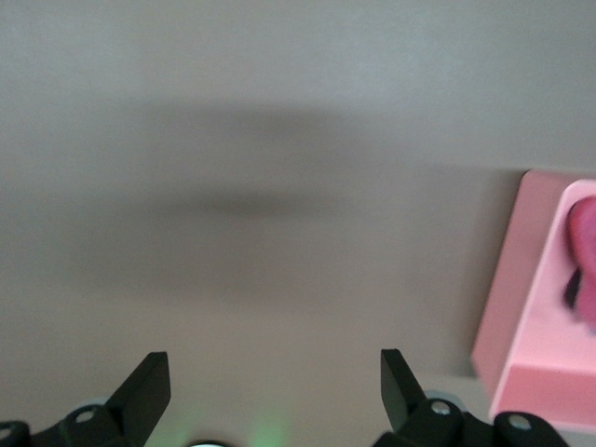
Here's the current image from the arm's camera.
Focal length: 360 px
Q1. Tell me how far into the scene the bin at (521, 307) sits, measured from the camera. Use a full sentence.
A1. In this image, the depth of the bin at (521, 307) is roughly 41.6 cm.

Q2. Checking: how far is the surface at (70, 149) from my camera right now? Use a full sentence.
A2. Seen from the camera, the surface at (70, 149) lies at a depth of 48.7 cm.

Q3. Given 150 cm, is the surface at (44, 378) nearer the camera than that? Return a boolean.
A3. true

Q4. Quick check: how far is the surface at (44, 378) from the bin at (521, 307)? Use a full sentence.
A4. The real-world distance between the surface at (44, 378) and the bin at (521, 307) is approximately 76.8 cm.

